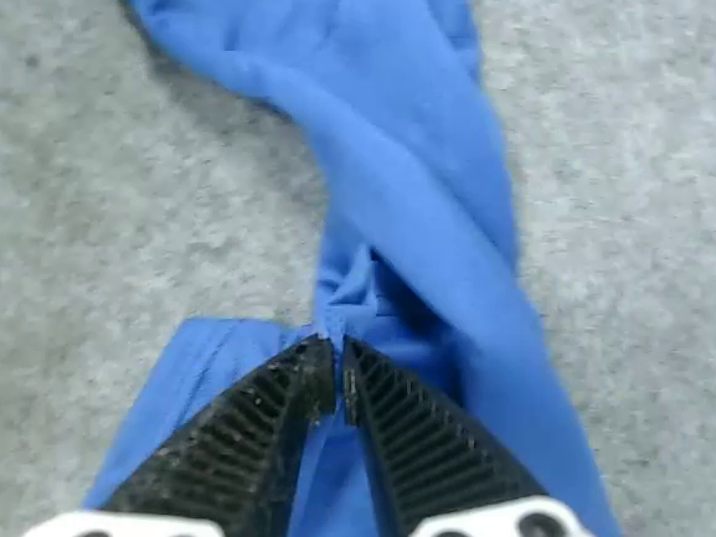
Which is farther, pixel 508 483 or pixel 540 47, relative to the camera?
pixel 540 47

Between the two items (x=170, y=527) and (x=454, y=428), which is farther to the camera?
(x=454, y=428)

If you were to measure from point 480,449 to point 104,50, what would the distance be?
7.13 inches

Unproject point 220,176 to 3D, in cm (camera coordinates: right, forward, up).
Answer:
(-4.9, 20.0, 3.3)

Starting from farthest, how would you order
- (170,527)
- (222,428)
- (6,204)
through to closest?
(6,204), (222,428), (170,527)

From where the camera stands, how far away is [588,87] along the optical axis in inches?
8.20

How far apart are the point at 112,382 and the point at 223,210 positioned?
0.234 ft

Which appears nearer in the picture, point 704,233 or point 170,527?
point 170,527

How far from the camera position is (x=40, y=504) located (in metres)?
0.197

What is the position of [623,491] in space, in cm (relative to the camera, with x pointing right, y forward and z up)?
(10.1, 21.6, -8.5)

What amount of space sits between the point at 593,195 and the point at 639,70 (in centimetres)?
5.1

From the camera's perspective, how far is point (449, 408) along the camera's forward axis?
0.106m

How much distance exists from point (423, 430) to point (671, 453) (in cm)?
16.6

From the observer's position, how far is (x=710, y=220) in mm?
216

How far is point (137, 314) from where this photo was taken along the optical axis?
0.652ft

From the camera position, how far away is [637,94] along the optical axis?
211 millimetres

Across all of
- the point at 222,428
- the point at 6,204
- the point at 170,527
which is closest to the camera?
the point at 170,527

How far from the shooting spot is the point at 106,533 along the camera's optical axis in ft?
0.246

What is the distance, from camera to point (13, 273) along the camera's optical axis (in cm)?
19.5

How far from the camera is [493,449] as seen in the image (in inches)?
3.74

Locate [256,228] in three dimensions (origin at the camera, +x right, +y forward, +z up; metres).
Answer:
(-0.036, 0.202, 0.014)

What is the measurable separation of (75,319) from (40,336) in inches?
0.51

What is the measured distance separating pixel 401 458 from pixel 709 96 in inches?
7.83
